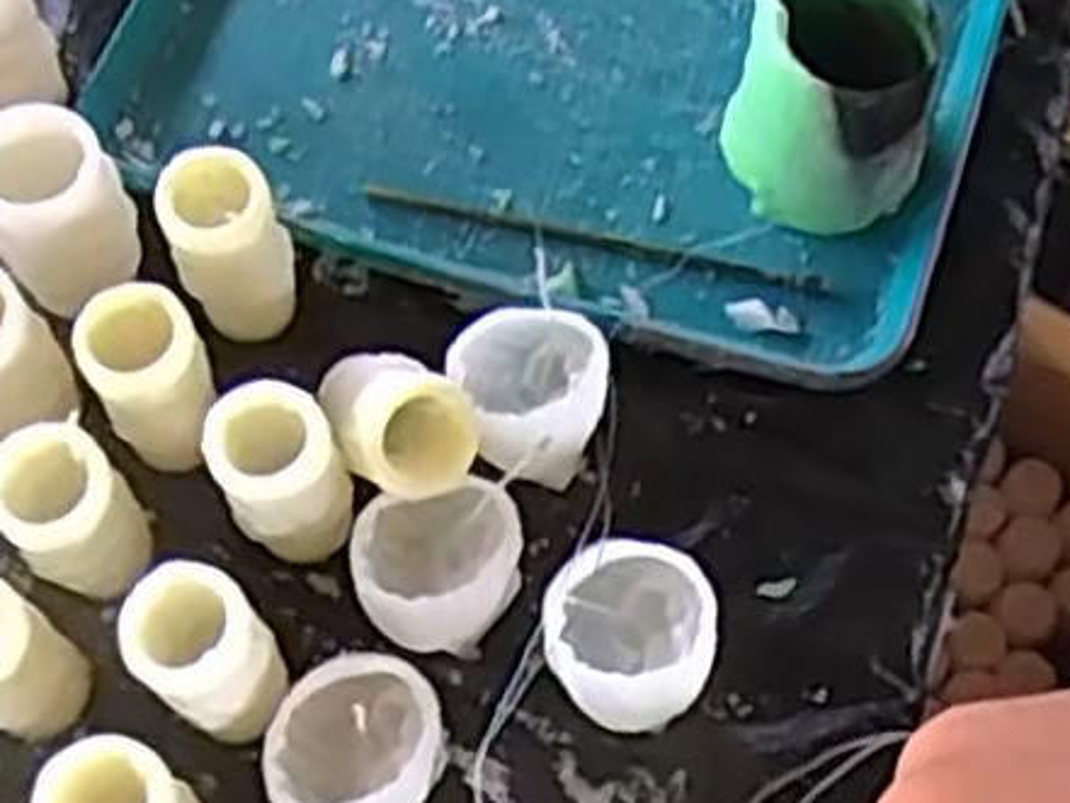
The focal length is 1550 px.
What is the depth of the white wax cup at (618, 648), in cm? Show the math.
Endpoints: (626, 538), (626, 735)
Actual size ≈ 8.4 cm
Size in the image = 735 - 538 = 197 px
Distance from the camera = focal length × actual size / size in the image = 1550 × 8.4 / 197 = 66.1 cm
